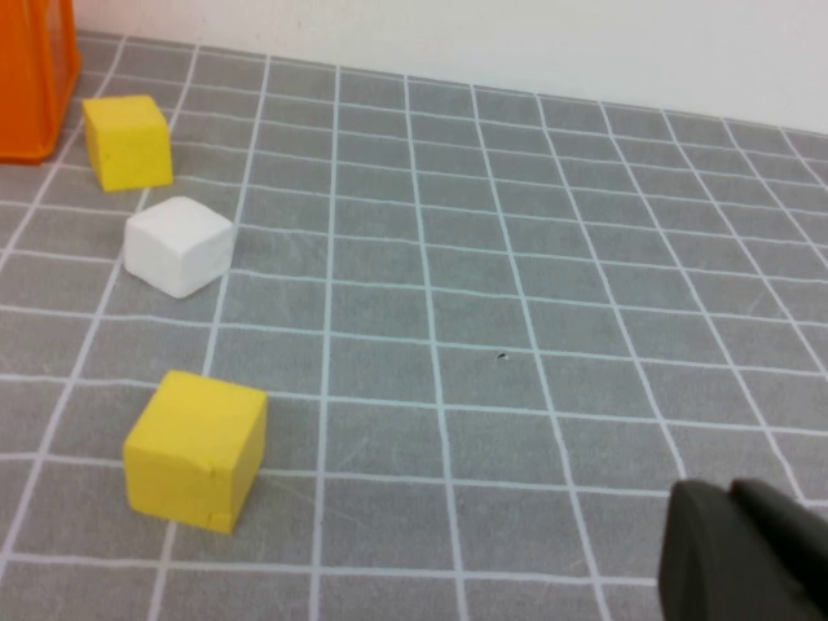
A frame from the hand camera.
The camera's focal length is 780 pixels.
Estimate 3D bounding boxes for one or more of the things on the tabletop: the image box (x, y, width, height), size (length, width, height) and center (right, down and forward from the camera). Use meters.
yellow cube: [124, 371, 144, 163], [0.037, 0.034, 0.035], [-0.069, 0.048, 0.258] m

